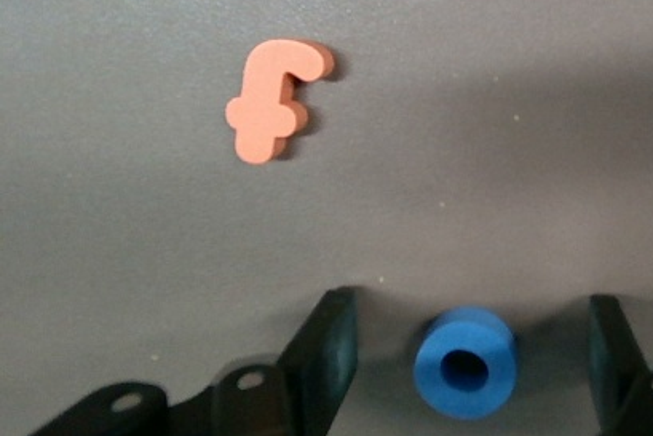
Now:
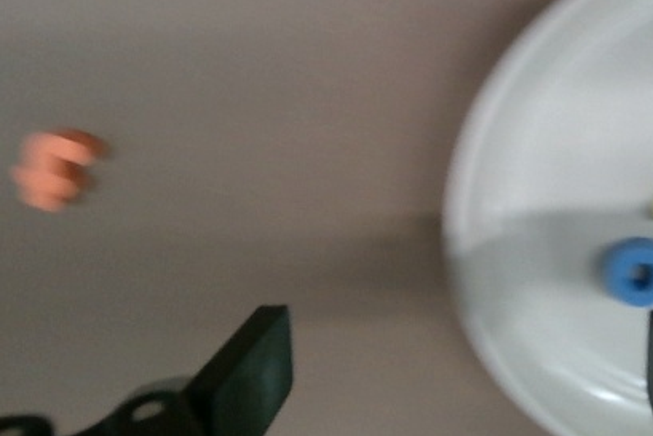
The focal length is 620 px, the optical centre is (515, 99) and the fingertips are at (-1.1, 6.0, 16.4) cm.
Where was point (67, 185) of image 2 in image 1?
[289, 125]
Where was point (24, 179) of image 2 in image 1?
[242, 118]
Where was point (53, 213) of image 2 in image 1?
[266, 171]
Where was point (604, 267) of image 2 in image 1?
out of view
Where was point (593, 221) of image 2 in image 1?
out of view
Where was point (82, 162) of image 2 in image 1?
[312, 83]
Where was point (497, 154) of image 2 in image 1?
out of view
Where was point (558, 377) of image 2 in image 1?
out of view
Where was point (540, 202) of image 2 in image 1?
out of view
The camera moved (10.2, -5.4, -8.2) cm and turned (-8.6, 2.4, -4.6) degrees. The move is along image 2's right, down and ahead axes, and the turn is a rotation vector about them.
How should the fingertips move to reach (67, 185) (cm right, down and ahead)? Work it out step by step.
In image 1: (289, 125)
Lens distortion: small
Corrected for the turn = (289, 125) rotated by (8.6, -2.4, 4.6) degrees = (260, 12)
Parallax in x = 260 - 67 = 193 px
Pixels from centre = 260 - 515 = -255 px
Depth = (focal length * move right - pixels from centre * move ahead) / parallax = (620 * 10.2 - (-255) * (-8.2)) / 193 = (6324 - 2091) / 193 = 4233 / 193 = 21.9 cm
Right of the camera ~ -16.0 cm
Down from the camera ~ 3.1 cm
Offset = (right, down, depth) - fingertips = (-16.0, 3.1, 21.9) - (-1.1, 6.0, 16.4) = (-14.9, -2.9, 5.5) cm
Between the fingers? no
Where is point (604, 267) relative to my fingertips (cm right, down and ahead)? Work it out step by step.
In image 1: out of view, so can't triangulate
Estimated depth ~ 22.2 cm
Right of the camera = (x - centre x) * depth / focal length = (604 - 515) * 22.2 / 620 = 3.2 cm
Down from the camera = (y - centre y) * depth / focal length = (267 - 99) * 22.2 / 620 = 6.0 cm
Offset = (right, down, depth) - fingertips = (3.2, 6.0, 22.2) - (-1.1, 6.0, 16.4) = (4.3, 0.0, 5.8) cm
Between the fingers? no
